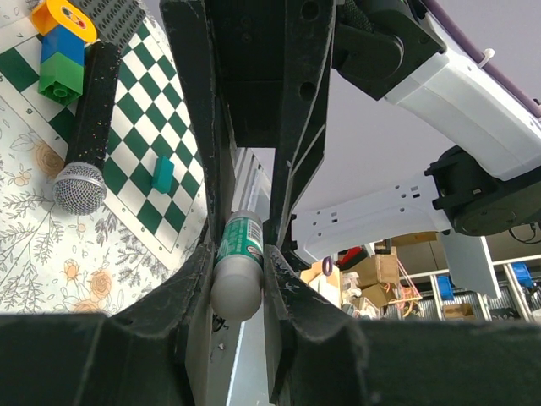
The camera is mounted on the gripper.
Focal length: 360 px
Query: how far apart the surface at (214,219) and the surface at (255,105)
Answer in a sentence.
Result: distance from the surface at (214,219) to the surface at (255,105) is roughly 0.073 m
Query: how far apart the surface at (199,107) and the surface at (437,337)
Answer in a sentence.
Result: distance from the surface at (199,107) to the surface at (437,337) is roughly 0.158 m
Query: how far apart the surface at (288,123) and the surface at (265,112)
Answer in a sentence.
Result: distance from the surface at (288,123) to the surface at (265,112) is roughly 0.046 m
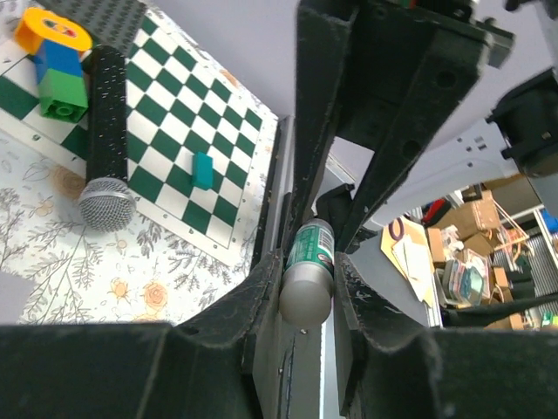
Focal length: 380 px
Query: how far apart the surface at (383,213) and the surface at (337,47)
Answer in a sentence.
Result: distance from the surface at (383,213) to the surface at (337,47) is roughly 0.360 m
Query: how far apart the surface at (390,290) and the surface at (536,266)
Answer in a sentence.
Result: distance from the surface at (390,290) to the surface at (536,266) is roughly 3.759 m
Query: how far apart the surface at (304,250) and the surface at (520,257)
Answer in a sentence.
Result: distance from the surface at (304,250) to the surface at (520,257) is roughly 4.271 m
